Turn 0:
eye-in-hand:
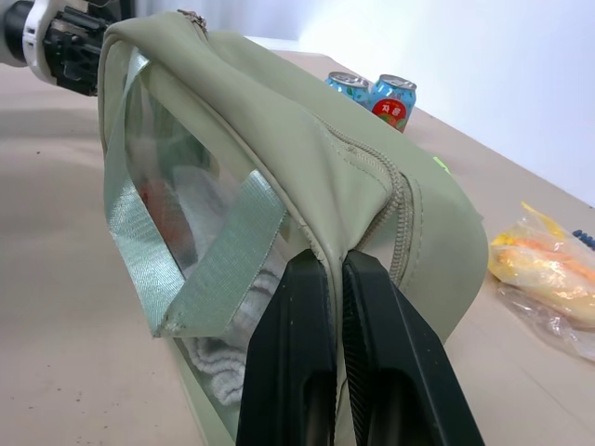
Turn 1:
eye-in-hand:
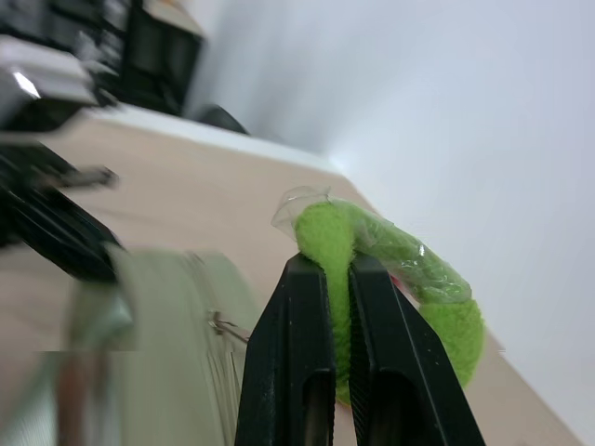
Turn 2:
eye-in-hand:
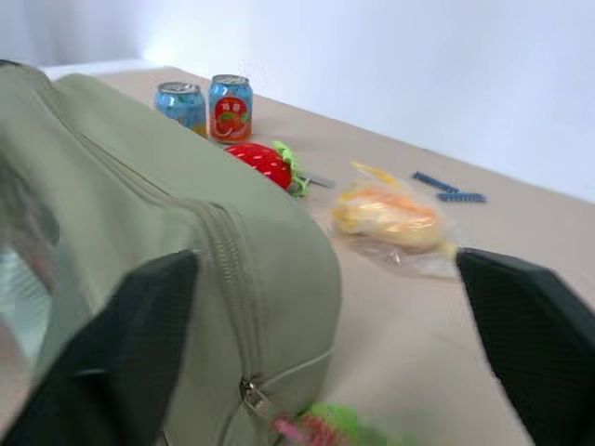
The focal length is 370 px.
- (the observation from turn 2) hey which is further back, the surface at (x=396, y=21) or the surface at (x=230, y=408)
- The surface at (x=396, y=21) is the farther one.
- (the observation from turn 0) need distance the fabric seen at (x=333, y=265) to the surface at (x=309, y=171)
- 1.2 in
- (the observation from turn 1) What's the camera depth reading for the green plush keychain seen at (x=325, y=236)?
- 3.3 in.
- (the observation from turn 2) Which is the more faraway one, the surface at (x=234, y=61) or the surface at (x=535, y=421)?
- The surface at (x=234, y=61), it's more distant.
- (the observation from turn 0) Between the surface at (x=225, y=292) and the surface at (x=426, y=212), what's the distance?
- It's about 2.7 in.
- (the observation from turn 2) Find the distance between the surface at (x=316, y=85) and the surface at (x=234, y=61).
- About 7.8 in.
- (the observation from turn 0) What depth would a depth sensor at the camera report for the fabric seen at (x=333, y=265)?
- Roughly 3.4 in.
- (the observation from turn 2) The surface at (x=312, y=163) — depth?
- It's about 20.7 in away.
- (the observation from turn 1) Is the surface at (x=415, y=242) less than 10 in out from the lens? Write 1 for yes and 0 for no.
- 1
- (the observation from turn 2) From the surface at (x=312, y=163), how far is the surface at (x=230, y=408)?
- Roughly 16.8 in.
